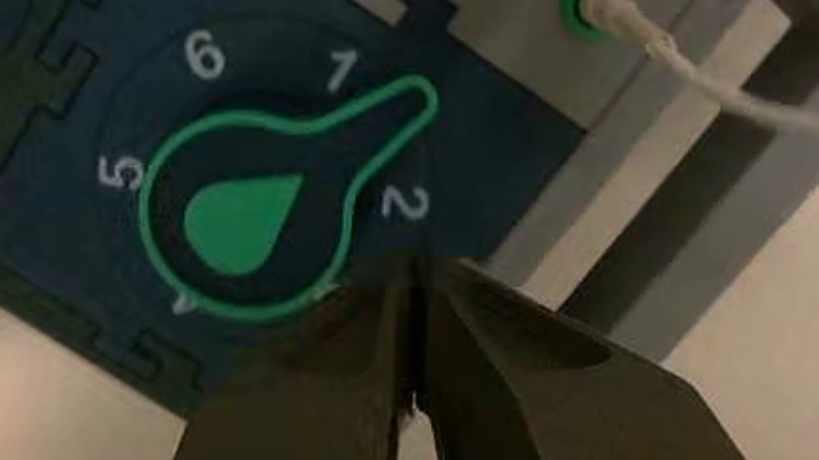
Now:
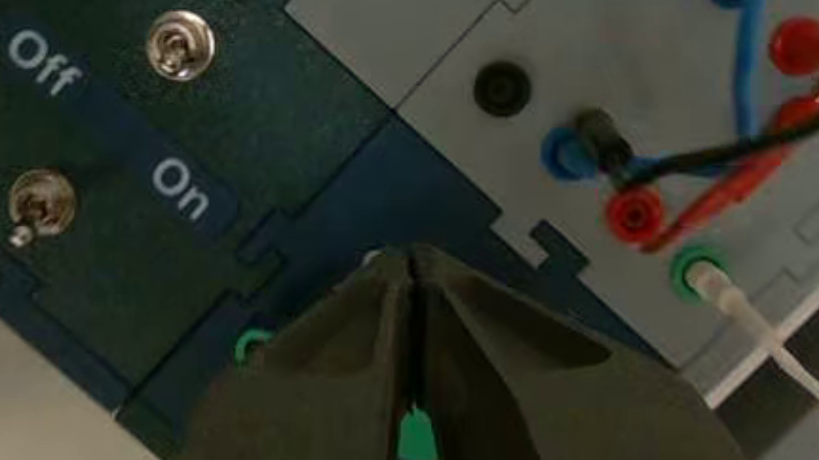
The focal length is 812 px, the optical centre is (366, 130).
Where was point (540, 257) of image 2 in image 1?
[398, 12]
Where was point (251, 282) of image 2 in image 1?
[62, 91]
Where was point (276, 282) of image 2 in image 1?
[90, 87]
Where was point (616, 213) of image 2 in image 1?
out of view
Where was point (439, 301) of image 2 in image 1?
on the gripper
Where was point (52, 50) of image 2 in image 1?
out of view
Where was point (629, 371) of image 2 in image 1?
on the gripper
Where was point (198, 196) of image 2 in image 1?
out of view
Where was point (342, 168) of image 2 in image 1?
out of view
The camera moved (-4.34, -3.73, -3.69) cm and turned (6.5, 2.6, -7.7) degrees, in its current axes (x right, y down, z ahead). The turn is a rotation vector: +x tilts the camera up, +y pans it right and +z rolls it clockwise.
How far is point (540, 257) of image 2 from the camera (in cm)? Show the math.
Match in image 1: (398, 12)
Lens distortion: small
Without the rotation = (398, 12) rotated by (-6.5, -2.6, 7.7) degrees = (370, 108)
Shift in x = 370 - 540 = -170 px
Pixels from centre = 370 - 366 = 4 px
Depth = (focal length · move right - pixels from centre · move ahead) / shift = (812 · (-4.34) - 4 · (-3.69)) / (-170) = (-3524.08 - (-14.76)) / (-170) = -3509.32 / (-170) = 20.6 cm
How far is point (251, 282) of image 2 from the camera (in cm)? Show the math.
Match in image 1: (62, 91)
Lens distortion: small
Without the rotation = (62, 91) rotated by (-6.5, -2.6, 7.7) degrees = (22, 139)
Shift in x = 22 - 251 = -229 px
Pixels from centre = 22 - 366 = -344 px
Depth = (focal length · move right - pixels from centre · move ahead) / shift = (812 · (-4.34) - (-344) · (-3.69)) / (-229) = (-3524.08 - 1269.36) / (-229) = -4793.44 / (-229) = 20.9 cm
